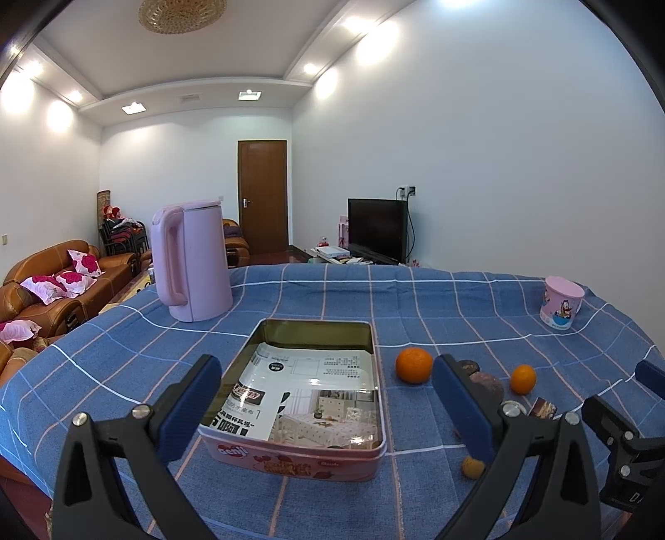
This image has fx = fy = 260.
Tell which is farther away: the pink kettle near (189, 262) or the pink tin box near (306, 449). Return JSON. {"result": "pink kettle"}
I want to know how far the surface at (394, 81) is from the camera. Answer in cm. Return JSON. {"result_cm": 150.7}
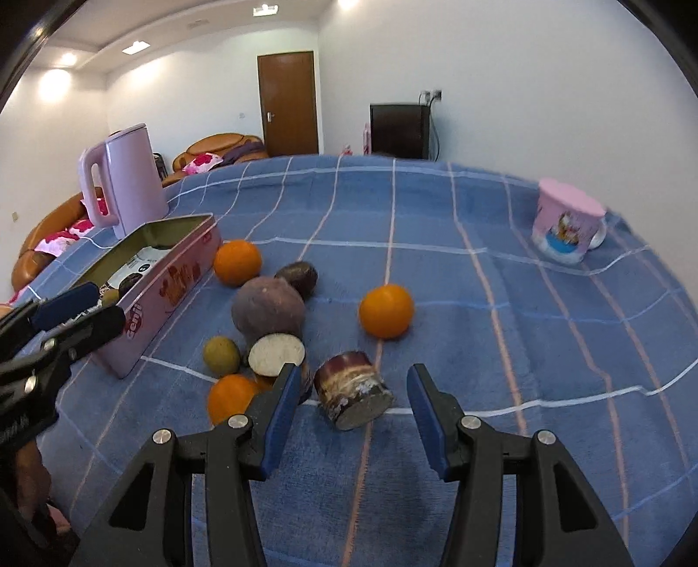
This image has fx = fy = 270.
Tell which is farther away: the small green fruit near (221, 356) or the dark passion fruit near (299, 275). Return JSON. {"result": "dark passion fruit"}
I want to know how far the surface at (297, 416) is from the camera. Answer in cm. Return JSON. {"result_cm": 13.8}
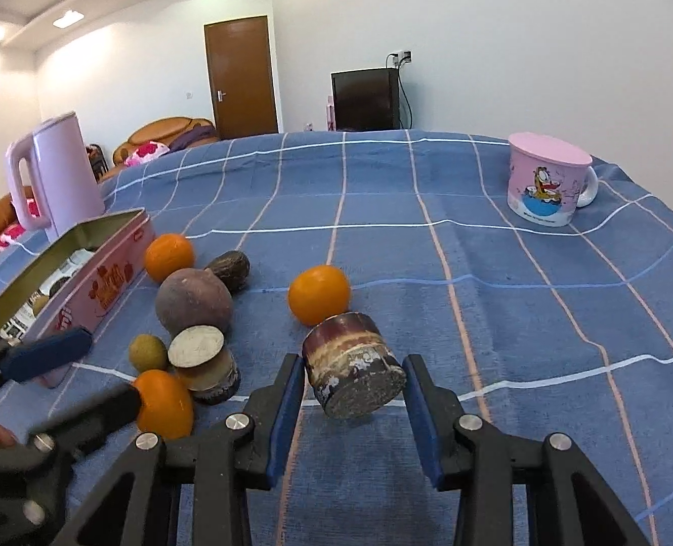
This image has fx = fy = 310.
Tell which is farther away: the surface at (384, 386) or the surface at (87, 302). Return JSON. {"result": "surface at (87, 302)"}
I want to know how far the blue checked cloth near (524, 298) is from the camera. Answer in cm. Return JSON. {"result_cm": 18.8}
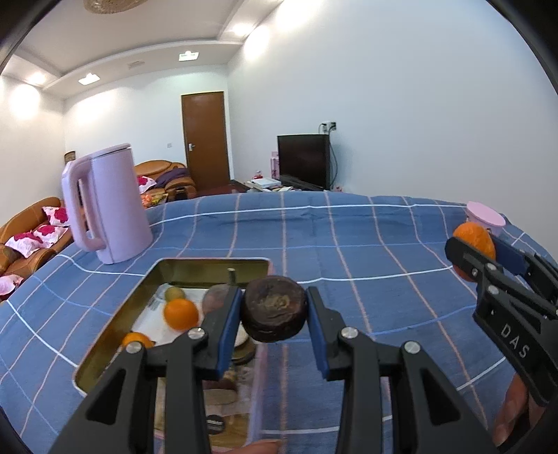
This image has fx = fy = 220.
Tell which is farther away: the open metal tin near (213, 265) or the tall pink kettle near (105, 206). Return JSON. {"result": "tall pink kettle"}
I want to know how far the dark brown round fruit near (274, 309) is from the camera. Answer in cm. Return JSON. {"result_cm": 10.2}
